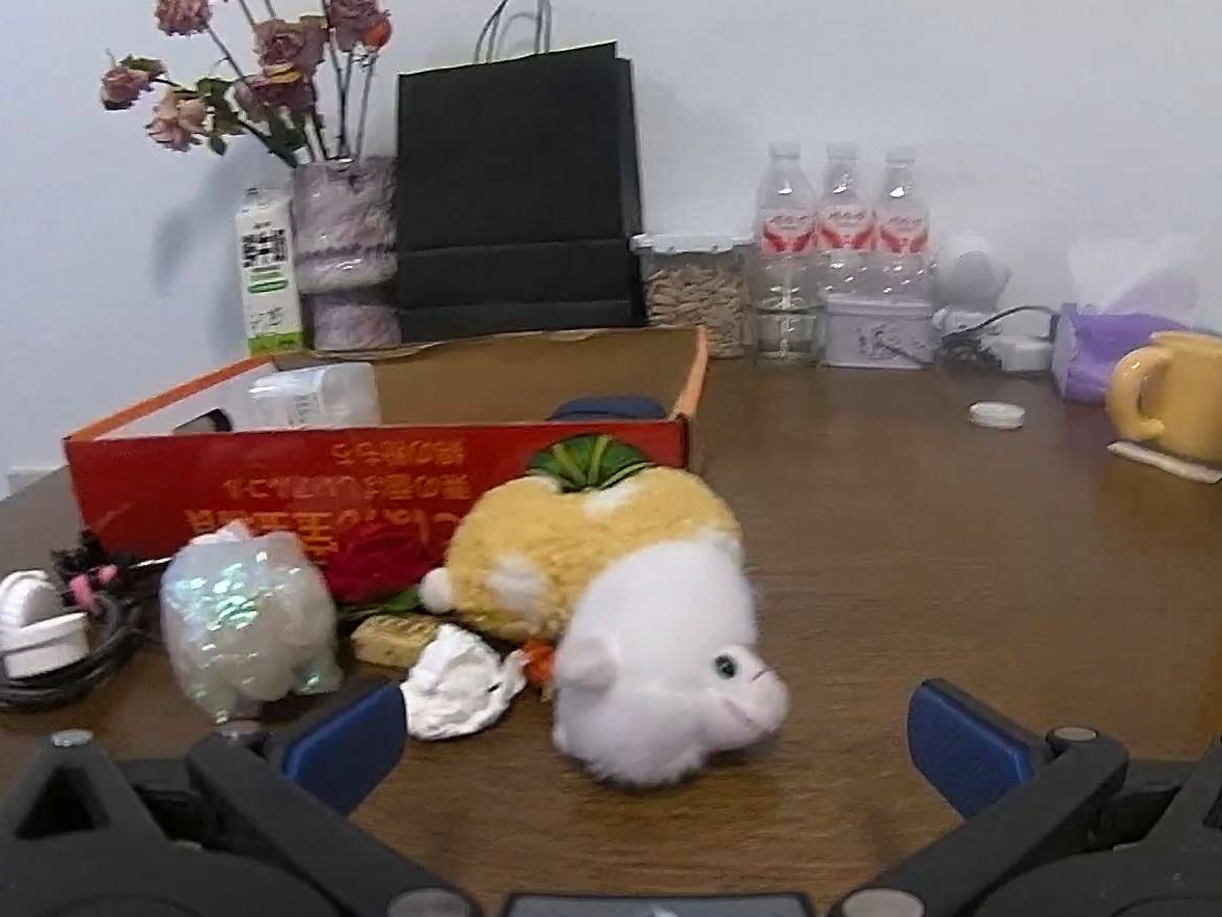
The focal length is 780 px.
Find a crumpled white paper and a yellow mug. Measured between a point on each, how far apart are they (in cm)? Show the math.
Crumpled white paper: pixel (457, 681), depth ≈ 22.9 cm
Yellow mug: pixel (1188, 395), depth ≈ 44.5 cm
Gap in the image plane ≈ 45.0 cm
Depth gap = 44.5 − 22.9 = 21.6 cm
Distance = √(gap in the image plane² + depth gap²) = √(45.0² + 21.6²) = 49.9 cm
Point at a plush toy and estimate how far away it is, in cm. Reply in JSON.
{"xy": [627, 592], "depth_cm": 22.0}
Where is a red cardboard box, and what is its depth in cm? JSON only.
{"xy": [368, 479], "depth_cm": 31.3}
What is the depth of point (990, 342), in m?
0.733
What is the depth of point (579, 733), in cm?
20.1
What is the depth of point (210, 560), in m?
0.223
